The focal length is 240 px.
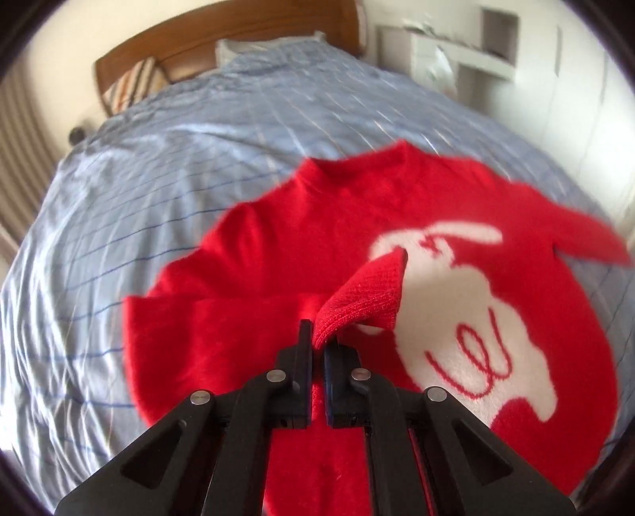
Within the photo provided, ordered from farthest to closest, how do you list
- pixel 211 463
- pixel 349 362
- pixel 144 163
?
pixel 144 163
pixel 349 362
pixel 211 463

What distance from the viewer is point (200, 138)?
0.428 m

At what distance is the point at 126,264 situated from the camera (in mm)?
222

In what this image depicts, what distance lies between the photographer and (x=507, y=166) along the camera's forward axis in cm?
29.7

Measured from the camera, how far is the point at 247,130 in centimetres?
40.2

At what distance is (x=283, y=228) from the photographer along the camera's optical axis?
234mm

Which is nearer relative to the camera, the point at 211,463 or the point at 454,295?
the point at 211,463

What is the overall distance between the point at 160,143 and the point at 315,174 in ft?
1.566

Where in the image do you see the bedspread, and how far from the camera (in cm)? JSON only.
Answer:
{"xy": [119, 222], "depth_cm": 27.5}

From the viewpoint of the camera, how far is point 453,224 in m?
0.219

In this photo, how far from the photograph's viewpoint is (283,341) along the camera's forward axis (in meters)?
0.151

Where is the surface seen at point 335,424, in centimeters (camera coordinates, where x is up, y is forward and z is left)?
(-4.9, 6.3, -0.7)

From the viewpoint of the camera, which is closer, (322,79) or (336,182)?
(336,182)

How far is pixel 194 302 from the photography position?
0.579 feet

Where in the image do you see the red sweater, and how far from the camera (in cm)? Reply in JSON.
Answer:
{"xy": [301, 245], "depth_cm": 21.8}

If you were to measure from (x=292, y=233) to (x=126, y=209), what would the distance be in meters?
0.289

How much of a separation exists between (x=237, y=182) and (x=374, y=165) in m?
0.177

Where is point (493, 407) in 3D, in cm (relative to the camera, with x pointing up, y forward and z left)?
(-9.8, 11.1, -12.2)

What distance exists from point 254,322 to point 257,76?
1055 mm
